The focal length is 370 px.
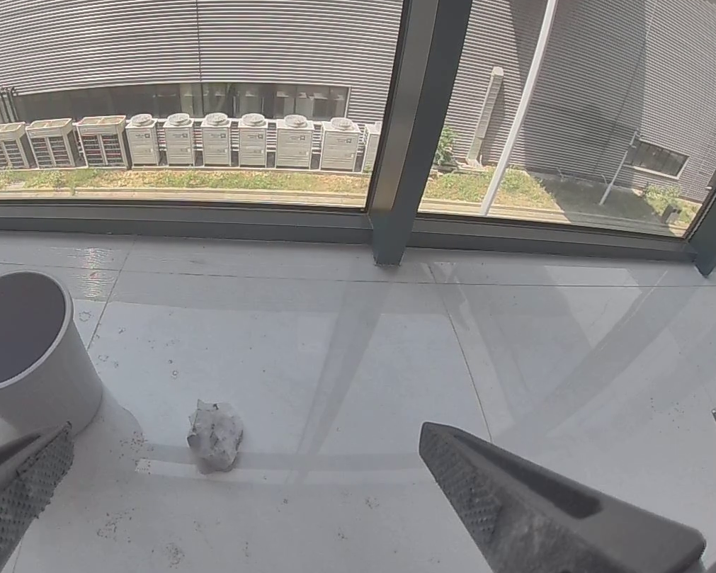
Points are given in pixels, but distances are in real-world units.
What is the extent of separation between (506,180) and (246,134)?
724 mm

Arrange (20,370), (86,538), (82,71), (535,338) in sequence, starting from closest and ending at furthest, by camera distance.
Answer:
1. (86,538)
2. (20,370)
3. (82,71)
4. (535,338)

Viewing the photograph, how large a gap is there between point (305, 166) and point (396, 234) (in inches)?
11.29

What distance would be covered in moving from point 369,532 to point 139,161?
37.51 inches

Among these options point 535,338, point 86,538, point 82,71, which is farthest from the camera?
point 535,338

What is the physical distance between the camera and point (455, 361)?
2.644 ft

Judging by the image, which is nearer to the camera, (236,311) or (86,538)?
(86,538)

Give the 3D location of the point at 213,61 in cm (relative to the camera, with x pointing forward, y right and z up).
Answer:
(67.3, -29.3, 49.7)

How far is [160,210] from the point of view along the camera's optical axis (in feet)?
2.859

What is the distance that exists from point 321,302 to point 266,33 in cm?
60.7

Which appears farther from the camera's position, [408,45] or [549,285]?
[549,285]

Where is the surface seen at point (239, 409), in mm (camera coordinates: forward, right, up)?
(620, -203, -223)

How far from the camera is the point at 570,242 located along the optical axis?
1166mm

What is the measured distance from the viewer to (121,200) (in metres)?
0.860

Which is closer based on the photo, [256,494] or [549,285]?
[256,494]

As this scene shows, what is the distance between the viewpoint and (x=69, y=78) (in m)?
0.594

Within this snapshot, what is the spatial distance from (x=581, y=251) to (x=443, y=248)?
524 millimetres

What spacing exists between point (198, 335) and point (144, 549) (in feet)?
1.352

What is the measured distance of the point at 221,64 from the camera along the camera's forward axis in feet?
2.235

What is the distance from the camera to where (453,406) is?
72.7 centimetres

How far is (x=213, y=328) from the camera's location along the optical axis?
0.721 metres

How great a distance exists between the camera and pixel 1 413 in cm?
34.7

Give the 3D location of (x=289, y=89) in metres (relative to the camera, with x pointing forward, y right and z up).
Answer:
(0.759, -0.138, 0.447)
